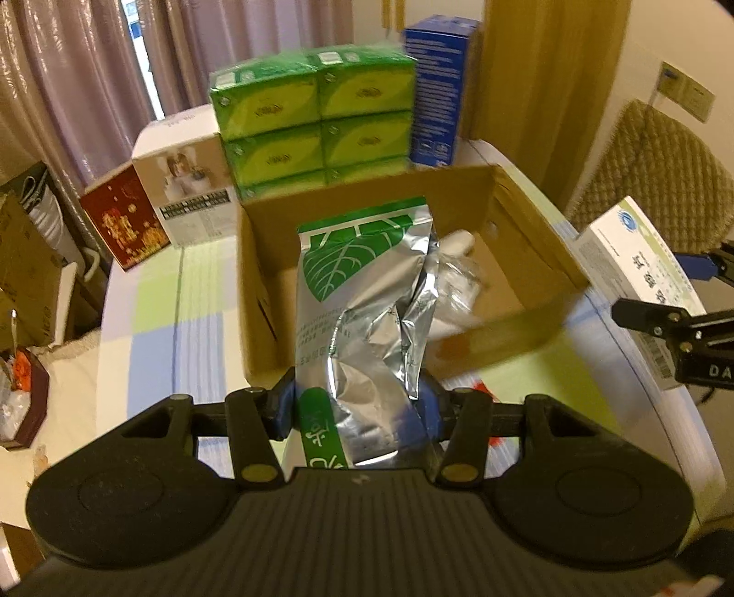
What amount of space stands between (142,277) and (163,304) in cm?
8.1

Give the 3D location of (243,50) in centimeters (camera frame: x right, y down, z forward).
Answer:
(-44.3, -91.3, 100.6)

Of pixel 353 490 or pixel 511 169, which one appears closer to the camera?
pixel 353 490

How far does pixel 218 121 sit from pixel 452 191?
0.320m

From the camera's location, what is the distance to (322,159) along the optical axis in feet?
1.550

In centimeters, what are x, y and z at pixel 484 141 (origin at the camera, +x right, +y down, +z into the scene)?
(28.1, -34.1, 69.2)

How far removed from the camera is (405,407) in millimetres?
117

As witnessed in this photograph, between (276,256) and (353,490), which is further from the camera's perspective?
(276,256)

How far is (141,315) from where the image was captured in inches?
17.07

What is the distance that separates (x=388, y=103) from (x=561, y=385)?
0.437 metres

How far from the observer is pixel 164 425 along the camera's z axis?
0.077 m

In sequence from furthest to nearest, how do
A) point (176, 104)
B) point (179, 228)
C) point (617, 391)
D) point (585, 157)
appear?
point (176, 104) → point (585, 157) → point (179, 228) → point (617, 391)

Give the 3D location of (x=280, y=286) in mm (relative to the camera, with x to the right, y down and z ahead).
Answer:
(-109, -7, 459)

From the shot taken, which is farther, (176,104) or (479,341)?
(176,104)

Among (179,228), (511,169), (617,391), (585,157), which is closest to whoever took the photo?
(617,391)

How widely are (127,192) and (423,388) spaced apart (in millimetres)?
486

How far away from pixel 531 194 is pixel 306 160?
16.54 inches

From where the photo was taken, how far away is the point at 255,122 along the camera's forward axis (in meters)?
0.391

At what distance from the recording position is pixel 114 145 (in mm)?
1071

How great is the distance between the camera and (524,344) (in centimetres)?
35.3

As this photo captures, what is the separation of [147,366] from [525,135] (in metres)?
0.918

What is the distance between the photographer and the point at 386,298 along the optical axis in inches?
5.52

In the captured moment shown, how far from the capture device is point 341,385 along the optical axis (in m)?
0.119
